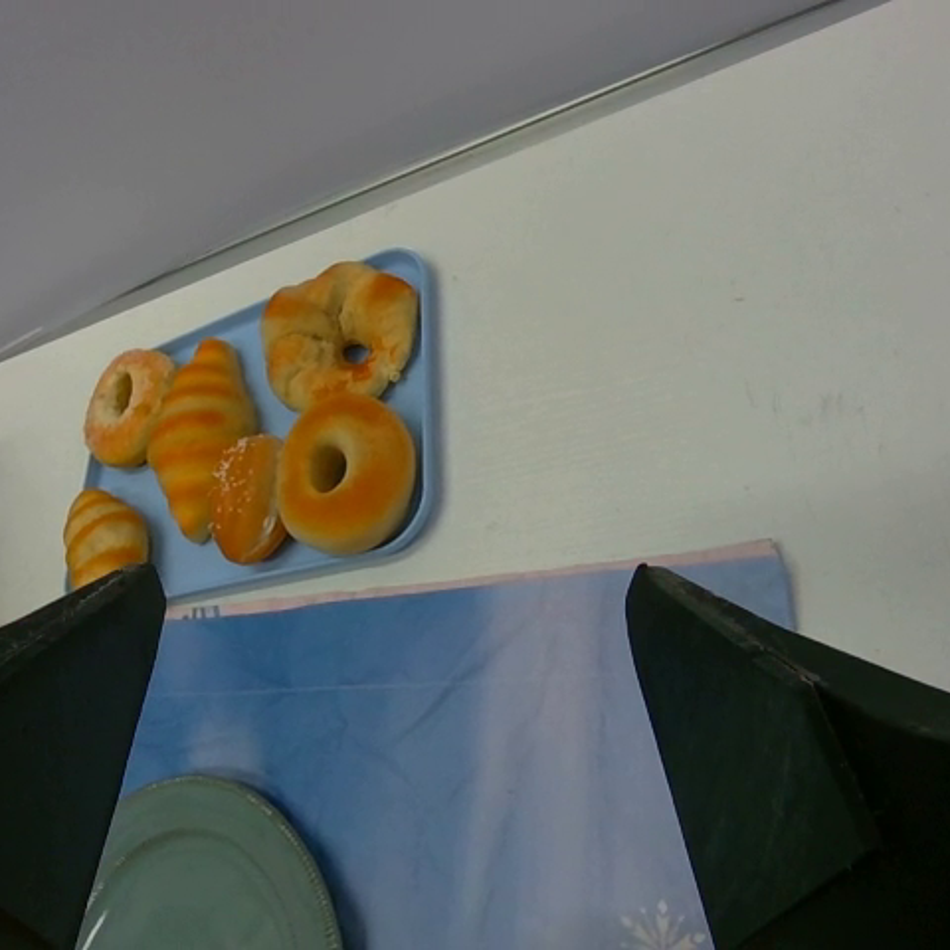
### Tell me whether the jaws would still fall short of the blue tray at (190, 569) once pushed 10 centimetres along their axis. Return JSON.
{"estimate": true}

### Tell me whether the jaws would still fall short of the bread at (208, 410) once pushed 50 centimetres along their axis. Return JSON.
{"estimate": false}

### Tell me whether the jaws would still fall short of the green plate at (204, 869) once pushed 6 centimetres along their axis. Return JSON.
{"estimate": false}

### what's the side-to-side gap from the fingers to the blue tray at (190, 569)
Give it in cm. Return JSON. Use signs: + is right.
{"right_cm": -13.3}

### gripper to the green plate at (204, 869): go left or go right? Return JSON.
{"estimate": "left"}

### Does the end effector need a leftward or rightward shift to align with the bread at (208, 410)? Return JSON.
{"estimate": "left"}

